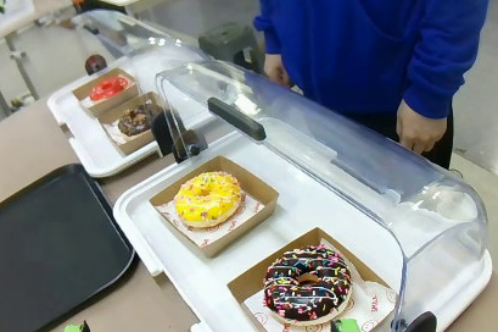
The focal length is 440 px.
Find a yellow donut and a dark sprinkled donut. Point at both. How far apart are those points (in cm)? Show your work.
Yellow donut: at (207, 200), depth ≈ 58.1 cm
Dark sprinkled donut: at (307, 286), depth ≈ 44.3 cm
Difference in the image plane ≈ 14.1 cm
Depth difference = 58.1 - 44.3 = 13.8 cm
Total distance = sqrt(difference in the image plane^2 + depth difference^2) = sqrt(14.1^2 + 13.8^2) = 19.7 cm
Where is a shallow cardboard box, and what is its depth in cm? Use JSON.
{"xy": [253, 186], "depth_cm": 59.8}
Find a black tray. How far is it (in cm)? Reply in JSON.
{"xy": [48, 249], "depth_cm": 64.0}
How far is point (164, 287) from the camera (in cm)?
53.7
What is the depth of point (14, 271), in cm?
61.8
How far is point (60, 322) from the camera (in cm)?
52.4
